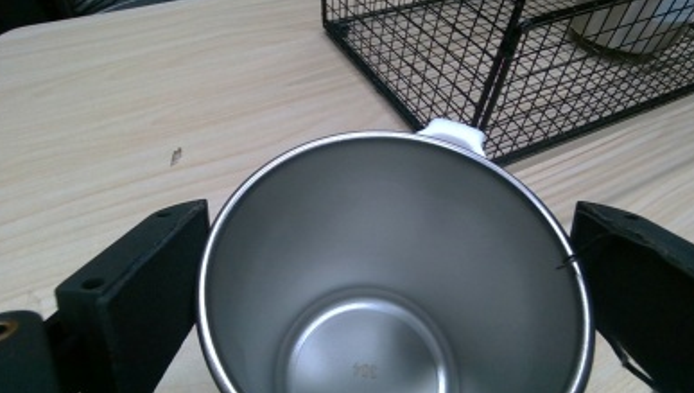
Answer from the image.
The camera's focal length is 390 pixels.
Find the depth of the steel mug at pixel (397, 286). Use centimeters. 12.4 cm
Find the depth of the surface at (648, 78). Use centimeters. 31.1 cm
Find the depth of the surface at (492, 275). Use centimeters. 10.1 cm
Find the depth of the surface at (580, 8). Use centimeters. 17.3 cm
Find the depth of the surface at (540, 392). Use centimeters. 8.0 cm
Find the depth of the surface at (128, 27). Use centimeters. 34.7 cm
